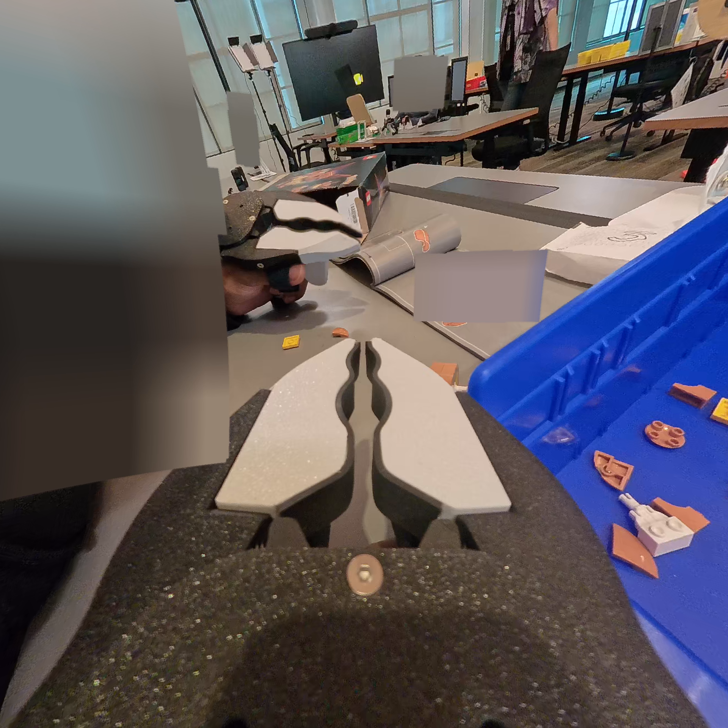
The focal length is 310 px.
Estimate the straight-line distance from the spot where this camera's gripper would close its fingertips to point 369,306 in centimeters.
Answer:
20.7

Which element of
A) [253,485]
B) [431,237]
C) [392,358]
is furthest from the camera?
[431,237]

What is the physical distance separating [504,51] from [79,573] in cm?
405.3

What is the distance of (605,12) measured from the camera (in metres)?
4.568

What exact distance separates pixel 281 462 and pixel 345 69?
3.948 metres

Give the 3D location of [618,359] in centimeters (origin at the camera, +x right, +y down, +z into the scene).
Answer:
(12.0, -0.2, 14.5)

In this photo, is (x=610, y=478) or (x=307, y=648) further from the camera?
(x=610, y=478)

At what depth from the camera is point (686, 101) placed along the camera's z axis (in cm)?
312.2

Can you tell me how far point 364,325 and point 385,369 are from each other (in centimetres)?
21.6

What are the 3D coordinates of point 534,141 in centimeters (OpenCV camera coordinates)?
(135.2, -176.8, 242.9)

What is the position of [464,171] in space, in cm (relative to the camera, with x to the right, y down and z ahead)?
(23.2, -44.5, 70.6)

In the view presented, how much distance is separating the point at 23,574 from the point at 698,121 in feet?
6.327

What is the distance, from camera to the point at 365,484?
0.615ft

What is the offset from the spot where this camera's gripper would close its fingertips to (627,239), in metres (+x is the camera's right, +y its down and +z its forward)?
(0.241, -0.105, 0.135)

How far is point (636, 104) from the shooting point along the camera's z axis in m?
3.105

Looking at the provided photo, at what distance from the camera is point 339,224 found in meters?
0.280

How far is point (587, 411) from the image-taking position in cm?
15.1

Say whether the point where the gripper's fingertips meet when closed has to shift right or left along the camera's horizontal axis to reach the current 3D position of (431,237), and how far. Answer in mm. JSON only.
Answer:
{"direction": "right", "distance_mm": 82}

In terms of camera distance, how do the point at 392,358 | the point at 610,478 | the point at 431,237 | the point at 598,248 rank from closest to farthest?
the point at 392,358 → the point at 610,478 → the point at 598,248 → the point at 431,237

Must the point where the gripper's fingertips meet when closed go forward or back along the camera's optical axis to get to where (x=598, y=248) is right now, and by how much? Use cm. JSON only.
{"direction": "forward", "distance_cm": 13.4}

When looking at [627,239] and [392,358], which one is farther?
[627,239]

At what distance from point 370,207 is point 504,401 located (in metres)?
0.512

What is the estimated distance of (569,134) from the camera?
380.7 centimetres

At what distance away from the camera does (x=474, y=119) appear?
242.1cm

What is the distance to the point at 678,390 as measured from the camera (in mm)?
183

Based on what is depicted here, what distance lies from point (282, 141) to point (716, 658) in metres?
4.738
